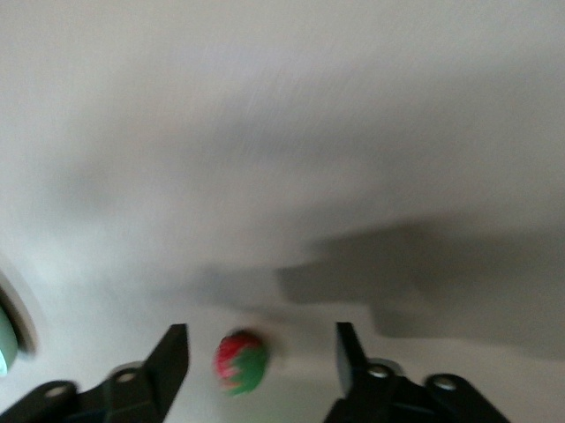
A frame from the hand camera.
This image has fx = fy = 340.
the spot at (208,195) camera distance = 18.2 centimetres
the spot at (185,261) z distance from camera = 21.4 centimetres
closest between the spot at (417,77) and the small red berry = the spot at (417,77)
